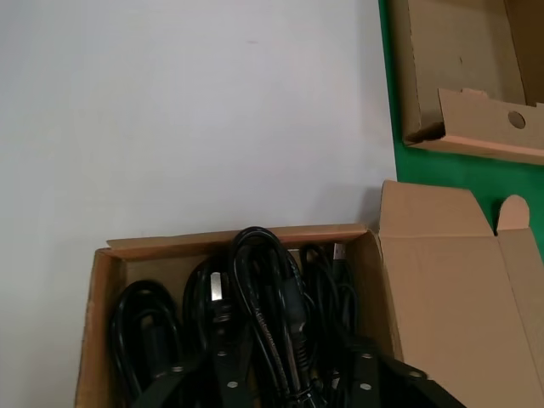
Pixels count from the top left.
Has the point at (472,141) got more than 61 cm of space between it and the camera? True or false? False
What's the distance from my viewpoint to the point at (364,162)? The point at (364,162) sits 32.3 cm from the camera.
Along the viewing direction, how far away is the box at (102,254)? The image puts the box at (102,254) at a depth of 21.2 cm.
